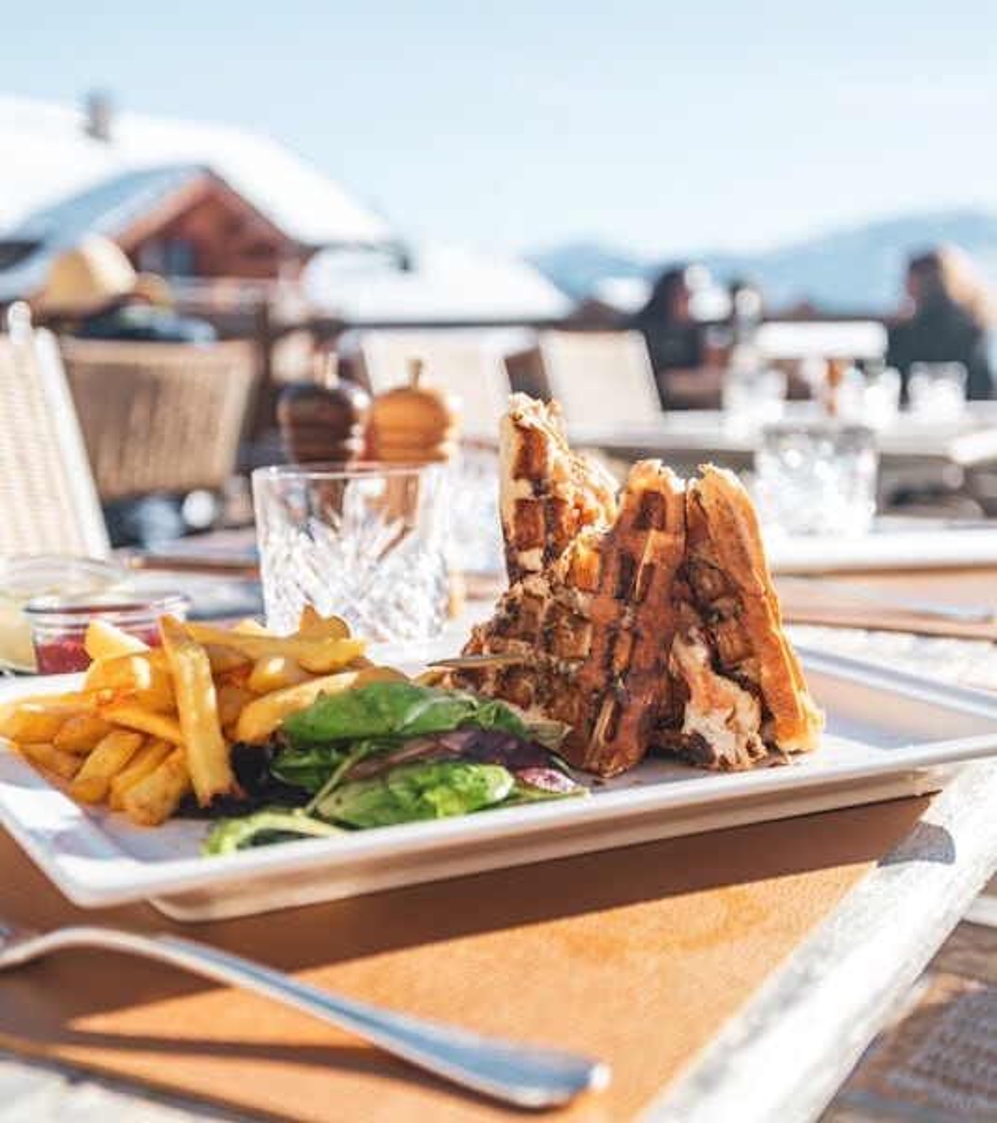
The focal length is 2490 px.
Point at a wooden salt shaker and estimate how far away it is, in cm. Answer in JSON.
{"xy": [419, 440], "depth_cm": 129.0}
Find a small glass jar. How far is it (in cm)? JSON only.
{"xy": [81, 611], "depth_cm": 104.8}
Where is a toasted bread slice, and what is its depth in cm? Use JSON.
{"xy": [629, 626], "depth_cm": 86.1}
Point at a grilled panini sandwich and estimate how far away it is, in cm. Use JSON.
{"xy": [636, 612], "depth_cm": 86.2}
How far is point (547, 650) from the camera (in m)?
0.909
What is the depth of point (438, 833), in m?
0.758
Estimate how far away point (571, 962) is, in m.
0.734
